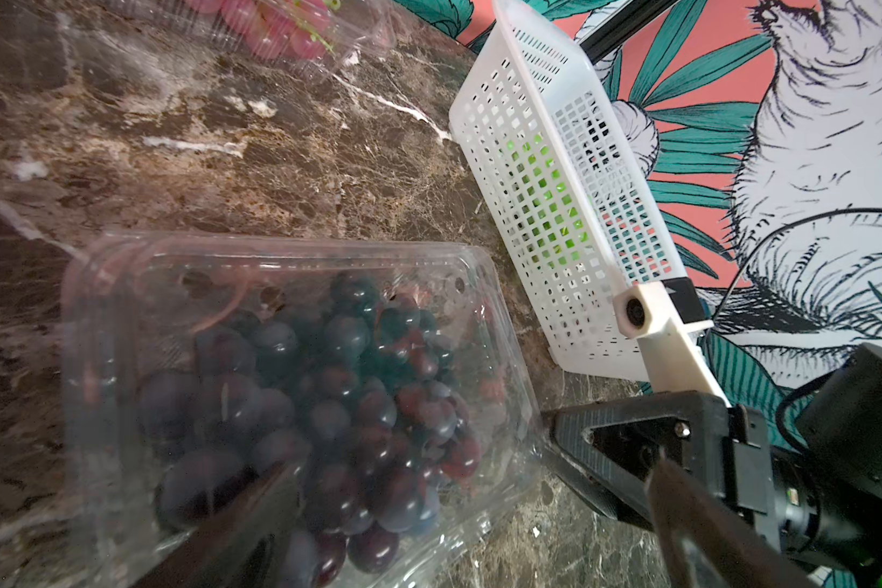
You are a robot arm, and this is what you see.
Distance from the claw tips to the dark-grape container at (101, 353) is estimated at 5.7 inches.
